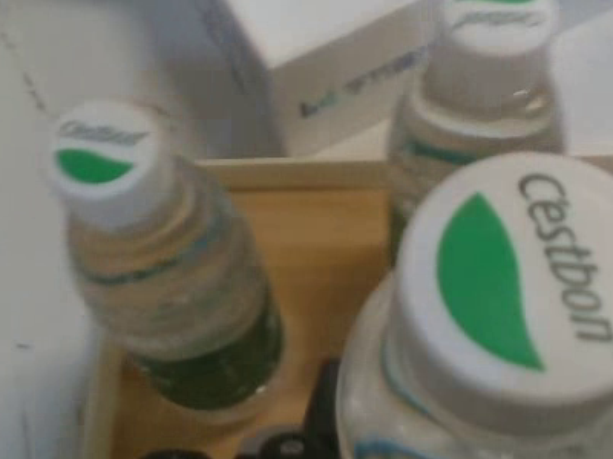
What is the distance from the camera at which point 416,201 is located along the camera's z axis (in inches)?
12.37

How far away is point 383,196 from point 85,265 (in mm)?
201

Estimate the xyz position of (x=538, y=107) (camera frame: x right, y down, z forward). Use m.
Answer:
(0.069, -0.036, 0.277)

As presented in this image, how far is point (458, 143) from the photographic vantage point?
0.281 m

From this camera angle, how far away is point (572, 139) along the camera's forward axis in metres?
0.453

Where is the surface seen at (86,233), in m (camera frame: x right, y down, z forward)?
(-0.062, 0.001, 0.262)

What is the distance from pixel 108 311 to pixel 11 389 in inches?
6.17

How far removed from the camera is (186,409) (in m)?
0.372

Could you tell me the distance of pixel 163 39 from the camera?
0.501 meters

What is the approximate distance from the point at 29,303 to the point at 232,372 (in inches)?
5.64

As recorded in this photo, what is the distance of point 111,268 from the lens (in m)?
0.272

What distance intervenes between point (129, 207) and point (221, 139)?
22.5 centimetres

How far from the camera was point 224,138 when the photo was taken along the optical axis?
1.542 feet

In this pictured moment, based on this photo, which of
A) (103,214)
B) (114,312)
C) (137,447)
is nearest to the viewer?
(103,214)

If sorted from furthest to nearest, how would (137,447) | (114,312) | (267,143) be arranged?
1. (267,143)
2. (137,447)
3. (114,312)

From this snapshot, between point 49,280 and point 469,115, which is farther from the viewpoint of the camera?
point 49,280

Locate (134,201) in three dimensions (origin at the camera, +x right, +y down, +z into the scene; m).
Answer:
(-0.046, -0.008, 0.247)

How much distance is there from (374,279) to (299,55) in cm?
10.8

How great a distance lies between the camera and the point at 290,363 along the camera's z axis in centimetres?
41.0

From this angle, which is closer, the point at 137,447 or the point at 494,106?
the point at 494,106

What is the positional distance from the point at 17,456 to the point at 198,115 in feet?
0.615

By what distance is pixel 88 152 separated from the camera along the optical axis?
245 millimetres

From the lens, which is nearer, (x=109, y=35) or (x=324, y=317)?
(x=324, y=317)
